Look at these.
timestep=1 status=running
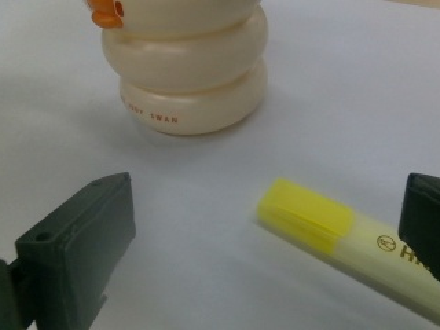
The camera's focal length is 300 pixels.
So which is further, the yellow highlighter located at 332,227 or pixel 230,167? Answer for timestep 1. pixel 230,167
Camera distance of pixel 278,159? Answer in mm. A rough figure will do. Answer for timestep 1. 177 millimetres
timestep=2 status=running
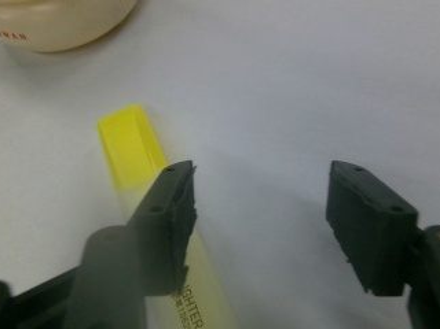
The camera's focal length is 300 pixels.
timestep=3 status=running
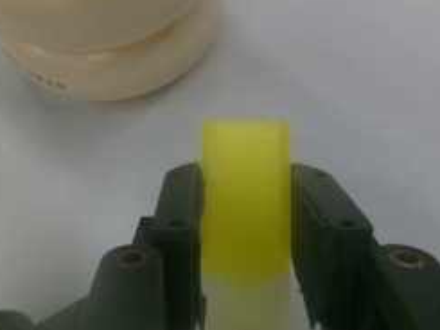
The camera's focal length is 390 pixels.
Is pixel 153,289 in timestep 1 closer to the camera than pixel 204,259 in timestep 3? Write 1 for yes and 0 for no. 0
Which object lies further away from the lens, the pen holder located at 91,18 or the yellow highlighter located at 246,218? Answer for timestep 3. the pen holder
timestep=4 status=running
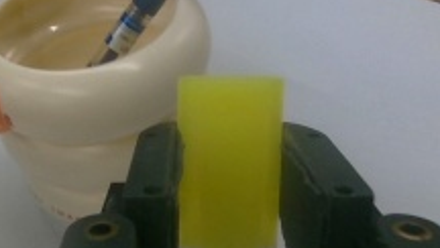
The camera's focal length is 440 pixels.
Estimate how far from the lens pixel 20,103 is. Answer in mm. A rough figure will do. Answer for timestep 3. 176 millimetres
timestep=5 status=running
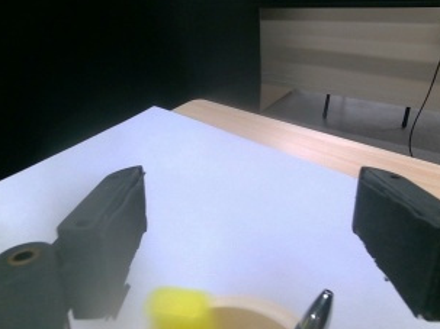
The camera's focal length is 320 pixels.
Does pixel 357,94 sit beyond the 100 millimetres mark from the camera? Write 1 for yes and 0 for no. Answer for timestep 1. 1
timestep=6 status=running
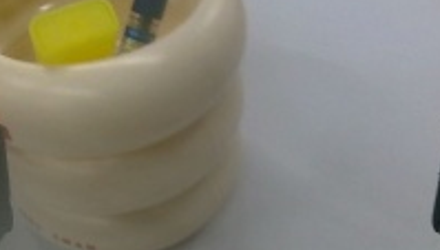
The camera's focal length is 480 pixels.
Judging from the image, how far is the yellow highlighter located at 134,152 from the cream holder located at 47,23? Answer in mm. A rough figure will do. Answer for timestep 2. 89 millimetres
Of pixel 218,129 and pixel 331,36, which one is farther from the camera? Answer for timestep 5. pixel 331,36
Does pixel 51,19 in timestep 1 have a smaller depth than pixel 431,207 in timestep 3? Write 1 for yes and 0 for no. 0
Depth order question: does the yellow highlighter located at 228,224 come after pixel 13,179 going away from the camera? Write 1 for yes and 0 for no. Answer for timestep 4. 0
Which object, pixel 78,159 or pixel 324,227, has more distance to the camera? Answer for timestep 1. pixel 78,159
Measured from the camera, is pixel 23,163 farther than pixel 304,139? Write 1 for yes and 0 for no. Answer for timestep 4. 1
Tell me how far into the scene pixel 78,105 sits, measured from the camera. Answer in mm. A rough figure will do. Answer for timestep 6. 127 millimetres
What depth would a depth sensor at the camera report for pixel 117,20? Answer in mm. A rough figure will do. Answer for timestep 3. 131 millimetres
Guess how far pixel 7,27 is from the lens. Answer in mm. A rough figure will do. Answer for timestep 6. 174 millimetres
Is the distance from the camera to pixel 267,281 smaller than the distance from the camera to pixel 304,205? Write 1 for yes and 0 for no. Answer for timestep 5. 1
